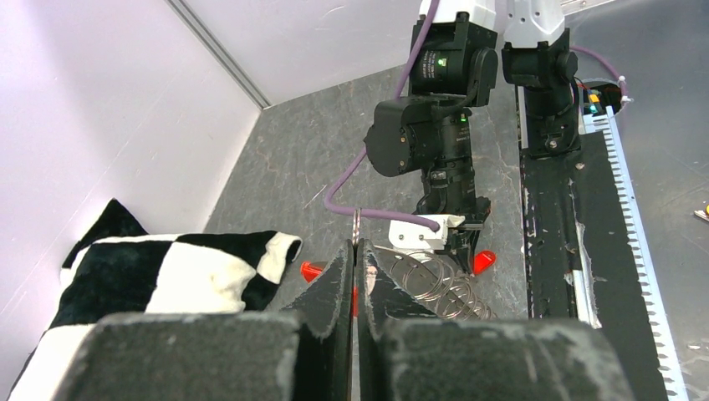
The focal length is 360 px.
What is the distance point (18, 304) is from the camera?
590mm

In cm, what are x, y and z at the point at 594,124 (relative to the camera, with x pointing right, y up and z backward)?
(34.9, 11.6, -53.5)

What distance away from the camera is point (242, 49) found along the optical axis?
980 mm

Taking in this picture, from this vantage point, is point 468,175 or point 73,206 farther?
point 73,206

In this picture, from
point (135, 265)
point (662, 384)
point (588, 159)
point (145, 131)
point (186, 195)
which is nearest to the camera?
point (662, 384)

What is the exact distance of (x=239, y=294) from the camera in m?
0.596

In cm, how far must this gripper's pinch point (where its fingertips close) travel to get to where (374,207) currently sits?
49.8

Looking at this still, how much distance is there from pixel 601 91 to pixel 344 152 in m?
0.471

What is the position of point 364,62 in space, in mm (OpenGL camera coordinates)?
(10, 360, -929)

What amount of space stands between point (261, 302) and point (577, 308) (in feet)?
1.554

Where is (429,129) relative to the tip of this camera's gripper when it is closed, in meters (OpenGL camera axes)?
(0.069, 0.089, -0.199)

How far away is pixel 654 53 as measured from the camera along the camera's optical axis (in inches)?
21.99

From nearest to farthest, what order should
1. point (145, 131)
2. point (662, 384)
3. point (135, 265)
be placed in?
point (662, 384)
point (135, 265)
point (145, 131)

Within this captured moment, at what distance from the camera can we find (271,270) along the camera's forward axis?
25.28 inches

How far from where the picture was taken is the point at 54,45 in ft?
2.201

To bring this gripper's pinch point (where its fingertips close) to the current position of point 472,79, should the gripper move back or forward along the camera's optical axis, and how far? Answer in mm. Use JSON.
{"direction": "forward", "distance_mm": 193}

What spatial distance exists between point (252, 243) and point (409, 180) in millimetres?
304

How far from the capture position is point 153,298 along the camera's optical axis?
0.521 meters

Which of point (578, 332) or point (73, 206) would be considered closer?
point (578, 332)

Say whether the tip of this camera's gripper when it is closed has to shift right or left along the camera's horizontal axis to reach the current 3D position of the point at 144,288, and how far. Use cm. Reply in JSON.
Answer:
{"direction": "left", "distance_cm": 31.8}

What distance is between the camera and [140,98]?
31.40 inches

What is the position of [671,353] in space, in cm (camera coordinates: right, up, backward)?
(30.7, -15.0, -35.2)

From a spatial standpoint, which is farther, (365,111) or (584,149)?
(365,111)

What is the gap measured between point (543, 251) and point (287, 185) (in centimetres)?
53.8

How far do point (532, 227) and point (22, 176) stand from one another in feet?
2.702

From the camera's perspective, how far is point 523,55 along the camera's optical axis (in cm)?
48.1

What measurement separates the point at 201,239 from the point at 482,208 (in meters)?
0.451
